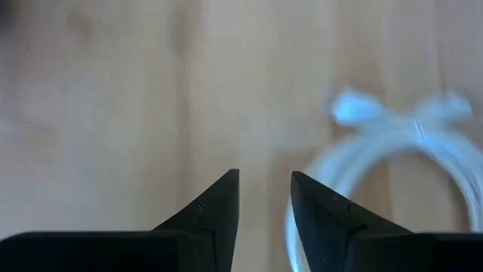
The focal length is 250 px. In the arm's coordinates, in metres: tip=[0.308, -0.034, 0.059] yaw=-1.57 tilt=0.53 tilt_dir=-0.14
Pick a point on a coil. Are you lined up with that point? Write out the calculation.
Coil: pixel (392, 158)
Where the gripper would land: (251, 181)
Offset right in the image ≈ 0.104 m
Offset up in the image ≈ 0.016 m
Image right, in the arm's axes = (cos(yaw), sin(yaw)) = (cos(-1.57), sin(-1.57)) = (0.001, -1.000)
Image up, in the arm's axes = (-sin(yaw), cos(yaw)) = (1.000, 0.001)
Move = offset right × image right + offset up × image up = 0.104 × (0.001, -1.000) + 0.016 × (1.000, 0.001) = (0.016, -0.104) m
Target = tip + move = (0.308, -0.034) + (0.016, -0.104) = (0.324, -0.138) m
Length of the move = √(0.016² + (-0.104)²) = 0.105 m
Lined up (within 0.02 m)? 0.105 ≥ 0.02, so no
